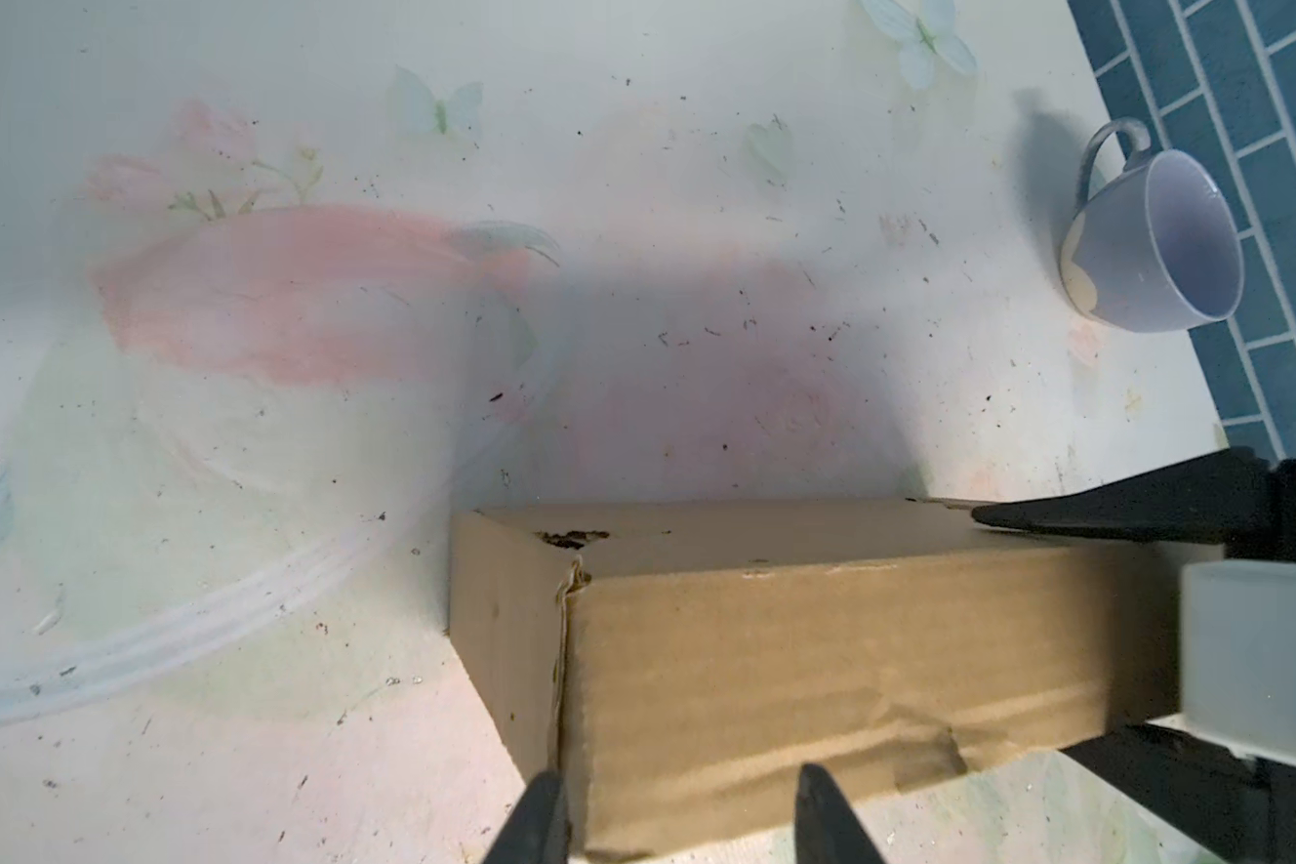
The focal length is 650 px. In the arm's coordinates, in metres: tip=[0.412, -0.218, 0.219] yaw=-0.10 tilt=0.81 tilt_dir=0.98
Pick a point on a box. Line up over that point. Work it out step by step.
Box: at (690, 649)
Going straight down, the gripper lands at: (574, 739)
Gap right in the image ≈ 0.024 m
Gap up in the image ≈ 0.015 m
Image right, in the arm's axes = (cos(yaw), sin(yaw)) = (cos(-0.10), sin(-0.10)) = (0.995, -0.100)
Image up, in the arm's axes = (-sin(yaw), cos(yaw)) = (0.100, 0.995)
Move = gap right × image right + gap up × image up = 0.024 × (0.995, -0.100) + 0.015 × (0.100, 0.995) = (0.025, 0.013) m
Goal = tip + move = (0.412, -0.218) + (0.025, 0.013) = (0.437, -0.205) m
Distance to move = √(0.025² + 0.013²) = 0.028 m
Lined up before the move (within 0.02 m)? 0.028 ≥ 0.02, so no
